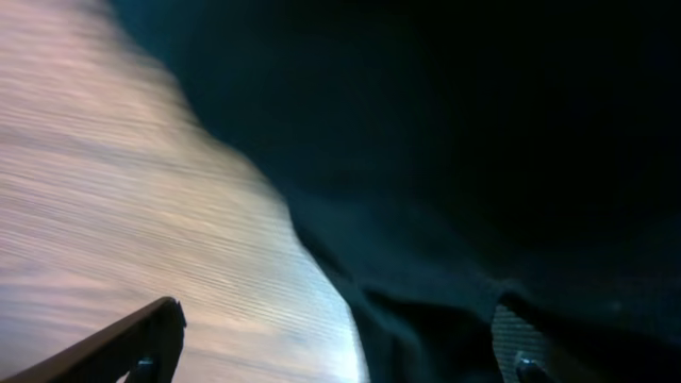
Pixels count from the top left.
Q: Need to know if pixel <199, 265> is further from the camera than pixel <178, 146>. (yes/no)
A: Yes.
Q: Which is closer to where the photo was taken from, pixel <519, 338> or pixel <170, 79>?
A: Between pixel <519, 338> and pixel <170, 79>, the one more in the foreground is pixel <519, 338>.
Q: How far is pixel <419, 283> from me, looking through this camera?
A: Relative to the camera, pixel <419, 283> sits at a depth of 13.7 cm.
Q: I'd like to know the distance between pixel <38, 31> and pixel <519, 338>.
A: The real-world distance between pixel <38, 31> and pixel <519, 338> is approximately 19.8 cm.
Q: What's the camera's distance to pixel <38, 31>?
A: The camera depth at pixel <38, 31> is 13.6 cm.
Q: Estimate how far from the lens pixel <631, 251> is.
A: The z-distance from the camera to pixel <631, 251> is 11.0 cm.
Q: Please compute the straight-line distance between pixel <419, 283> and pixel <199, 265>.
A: As the crow flies, pixel <419, 283> to pixel <199, 265> is 10.7 cm.
